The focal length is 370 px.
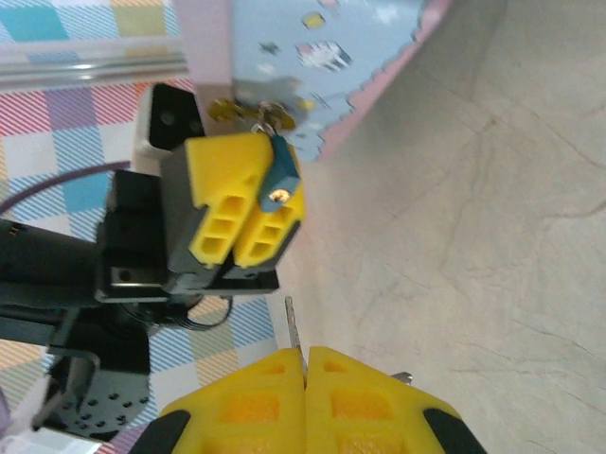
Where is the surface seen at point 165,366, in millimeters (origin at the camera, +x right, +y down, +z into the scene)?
(-267, 277, 741)

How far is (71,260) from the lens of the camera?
0.226m

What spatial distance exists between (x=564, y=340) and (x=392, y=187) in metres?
0.126

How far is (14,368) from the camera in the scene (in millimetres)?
645

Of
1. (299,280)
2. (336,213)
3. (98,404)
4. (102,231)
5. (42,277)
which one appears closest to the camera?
(102,231)

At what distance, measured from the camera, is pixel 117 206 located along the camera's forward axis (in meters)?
0.186

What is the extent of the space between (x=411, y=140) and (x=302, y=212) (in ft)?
0.267

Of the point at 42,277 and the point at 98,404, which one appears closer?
the point at 42,277

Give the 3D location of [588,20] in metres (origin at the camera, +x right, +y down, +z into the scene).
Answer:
(0.092, -0.066, 0.117)

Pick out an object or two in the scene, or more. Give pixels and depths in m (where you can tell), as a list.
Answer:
- box [349, 47]: 0.118 m
- thin key [294, 325]
- padlock [225, 110]: 0.160 m

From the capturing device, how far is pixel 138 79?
31.94 inches

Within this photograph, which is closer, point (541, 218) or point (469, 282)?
point (541, 218)

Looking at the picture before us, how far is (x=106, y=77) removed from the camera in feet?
2.581

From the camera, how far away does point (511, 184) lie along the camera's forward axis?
0.156m

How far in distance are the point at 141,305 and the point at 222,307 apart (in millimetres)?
578

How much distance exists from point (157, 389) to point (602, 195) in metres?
0.789

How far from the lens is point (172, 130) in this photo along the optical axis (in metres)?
0.220

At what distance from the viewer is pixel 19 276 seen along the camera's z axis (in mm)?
208
